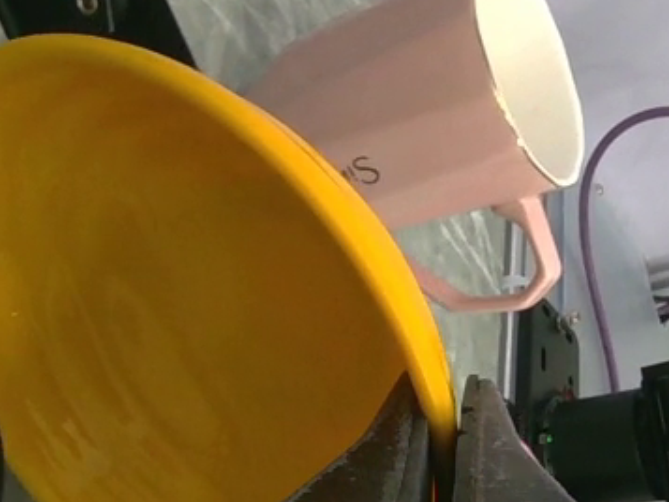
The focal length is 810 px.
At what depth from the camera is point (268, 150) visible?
0.385 feet

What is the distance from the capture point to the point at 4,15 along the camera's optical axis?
218mm

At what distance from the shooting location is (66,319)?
0.613 feet

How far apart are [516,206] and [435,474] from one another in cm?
18.8

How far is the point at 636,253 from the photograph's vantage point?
72.5 cm

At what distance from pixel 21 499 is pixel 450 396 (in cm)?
14.0

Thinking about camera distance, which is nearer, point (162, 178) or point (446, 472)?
point (446, 472)

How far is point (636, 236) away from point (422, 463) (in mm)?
686

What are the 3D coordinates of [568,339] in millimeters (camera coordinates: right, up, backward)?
(154, -58, -514)

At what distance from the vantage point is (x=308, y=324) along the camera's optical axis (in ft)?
0.531

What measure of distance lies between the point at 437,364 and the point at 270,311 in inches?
2.22

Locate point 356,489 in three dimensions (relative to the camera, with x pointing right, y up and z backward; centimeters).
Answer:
(0.3, -2.6, -8.9)

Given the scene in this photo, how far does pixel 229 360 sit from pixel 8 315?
4.9 cm

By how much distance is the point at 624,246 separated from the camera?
69.8cm

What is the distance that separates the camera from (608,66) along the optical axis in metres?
0.578

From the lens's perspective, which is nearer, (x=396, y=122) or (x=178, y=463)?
(x=178, y=463)

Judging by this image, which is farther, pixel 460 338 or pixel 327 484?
pixel 460 338

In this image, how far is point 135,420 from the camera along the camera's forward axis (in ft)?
0.616

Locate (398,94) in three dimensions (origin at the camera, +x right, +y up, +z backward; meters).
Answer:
(0.021, 0.048, -0.255)

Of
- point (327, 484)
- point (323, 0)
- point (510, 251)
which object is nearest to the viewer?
point (327, 484)

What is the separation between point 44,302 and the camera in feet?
0.612

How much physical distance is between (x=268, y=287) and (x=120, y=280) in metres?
0.035

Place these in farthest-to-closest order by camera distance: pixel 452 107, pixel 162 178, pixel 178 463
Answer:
pixel 452 107 > pixel 178 463 > pixel 162 178
